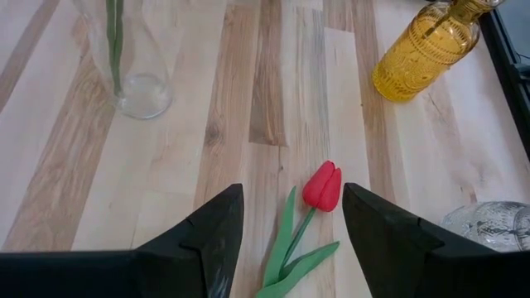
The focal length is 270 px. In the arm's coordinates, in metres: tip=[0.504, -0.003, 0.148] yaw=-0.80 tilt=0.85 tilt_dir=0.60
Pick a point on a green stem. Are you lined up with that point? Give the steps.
Green stem: at (296, 238)
Where the gripper would land if lowered vertically: (249, 244)
Offset right in the picture ≈ 0.043 m
Offset up in the picture ≈ 0.006 m
Picture right, in the arm's axes = (cos(yaw), sin(yaw)) = (cos(-0.80), sin(-0.80)) = (0.697, -0.717)
Picture up, in the arm's axes = (-sin(yaw), cos(yaw)) = (0.717, 0.697)
Move = offset right × picture right + offset up × picture up = 0.043 × (0.697, -0.717) + 0.006 × (0.717, 0.697) = (0.034, -0.027) m
Goal = tip + move = (0.504, -0.003) + (0.034, -0.027) = (0.538, -0.030) m
Length of the move = √(0.034² + (-0.027)²) = 0.043 m
Lined up (within 0.02 m)? 0.043 ≥ 0.02, so no
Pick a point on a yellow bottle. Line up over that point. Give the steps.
Yellow bottle: at (439, 38)
Where the gripper would land if lowered vertically: (249, 244)
Offset right in the picture ≈ 0.162 m
Offset up in the picture ≈ 0.178 m
Picture right, in the arm's axes = (cos(yaw), sin(yaw)) = (cos(-0.80), sin(-0.80)) = (0.697, -0.717)
Picture up, in the arm's axes = (-sin(yaw), cos(yaw)) = (0.717, 0.697)
Move = offset right × picture right + offset up × picture up = 0.162 × (0.697, -0.717) + 0.178 × (0.717, 0.697) = (0.241, 0.008) m
Goal = tip + move = (0.504, -0.003) + (0.241, 0.008) = (0.745, 0.005) m
Length of the move = √(0.241² + 0.008²) = 0.241 m
Lined up before moving (within 0.02 m)? 0.241 ≥ 0.02, so no
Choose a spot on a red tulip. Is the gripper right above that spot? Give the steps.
Red tulip: at (320, 193)
Where the gripper would land if lowered vertically: (249, 244)
Offset right in the picture ≈ 0.058 m
Offset up in the picture ≈ 0.041 m
Picture right, in the arm's axes = (cos(yaw), sin(yaw)) = (cos(-0.80), sin(-0.80)) = (0.697, -0.717)
Picture up, in the arm's axes = (-sin(yaw), cos(yaw)) = (0.717, 0.697)
Move = offset right × picture right + offset up × picture up = 0.058 × (0.697, -0.717) + 0.041 × (0.717, 0.697) = (0.070, -0.013) m
Goal = tip + move = (0.504, -0.003) + (0.070, -0.013) = (0.574, -0.016) m
Length of the move = √(0.070² + (-0.013)²) = 0.071 m
Lined up (within 0.02 m)? 0.071 ≥ 0.02, so no
